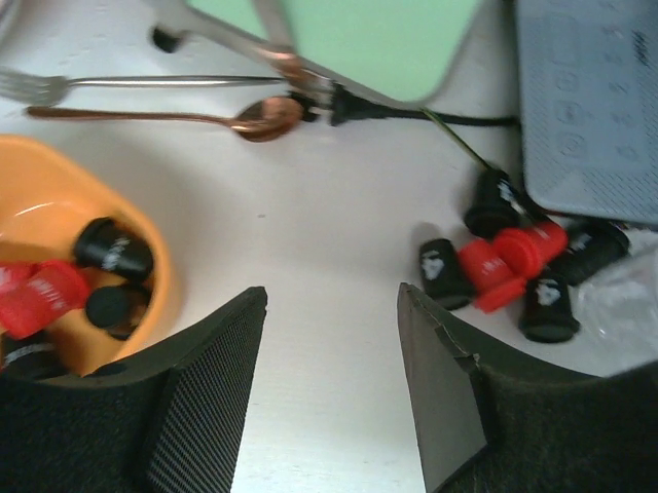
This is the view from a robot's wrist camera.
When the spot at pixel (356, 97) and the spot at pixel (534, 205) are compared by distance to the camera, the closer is the spot at pixel (534, 205).
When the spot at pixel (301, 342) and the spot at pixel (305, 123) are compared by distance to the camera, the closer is the spot at pixel (301, 342).
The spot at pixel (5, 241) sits 10.7 inches from the camera.
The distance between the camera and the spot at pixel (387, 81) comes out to 10.3 inches.
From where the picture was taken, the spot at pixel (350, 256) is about 11.3 inches away.
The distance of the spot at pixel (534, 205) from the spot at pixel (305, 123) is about 6.9 inches.
